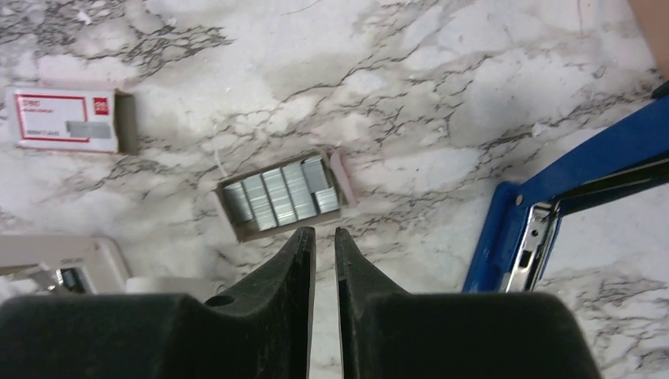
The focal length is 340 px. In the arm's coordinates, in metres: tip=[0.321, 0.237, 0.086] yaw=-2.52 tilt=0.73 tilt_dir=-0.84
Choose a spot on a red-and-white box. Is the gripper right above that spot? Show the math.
Red-and-white box: pixel (77, 120)
Spot straight below the gripper: (338, 206)
Gap right in the image ≈ -0.154 m
Gap up in the image ≈ 0.054 m
Image right, in the arm's axes = (cos(yaw), sin(yaw)) = (cos(-2.52), sin(-2.52)) = (-0.813, -0.582)
Image up, in the arm's axes = (-sin(yaw), cos(yaw)) = (0.582, -0.813)
Move = gap right × image right + gap up × image up = -0.154 × (-0.813, -0.582) + 0.054 × (0.582, -0.813) = (0.157, 0.046) m
Goal = tip + move = (0.321, 0.237) + (0.157, 0.046) = (0.478, 0.283) m
Length of the move = √(0.157² + 0.046²) = 0.164 m
Lined up (within 0.02 m)? 0.164 ≥ 0.02, so no
